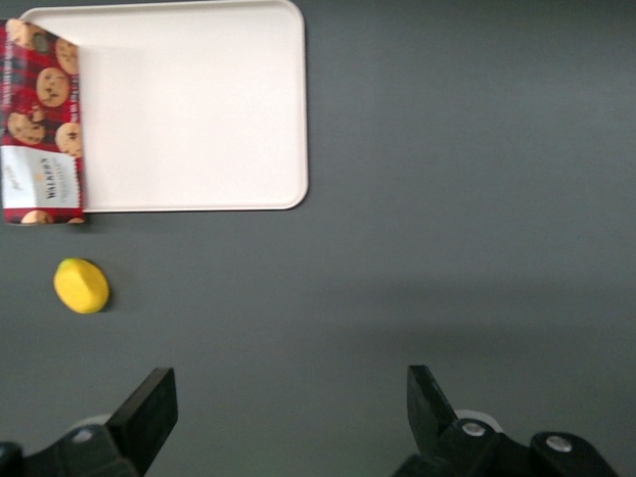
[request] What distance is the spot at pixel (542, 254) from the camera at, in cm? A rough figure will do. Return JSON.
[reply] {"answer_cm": 54}
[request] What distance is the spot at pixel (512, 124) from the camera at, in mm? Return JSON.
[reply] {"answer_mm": 514}
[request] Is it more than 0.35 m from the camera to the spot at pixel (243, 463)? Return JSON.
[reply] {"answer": true}
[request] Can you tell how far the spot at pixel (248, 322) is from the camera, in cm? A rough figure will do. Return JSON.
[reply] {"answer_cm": 58}
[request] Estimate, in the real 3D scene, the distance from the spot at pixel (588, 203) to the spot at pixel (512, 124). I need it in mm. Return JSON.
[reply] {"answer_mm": 147}
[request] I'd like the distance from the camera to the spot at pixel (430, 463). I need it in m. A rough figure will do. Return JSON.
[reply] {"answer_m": 0.08}
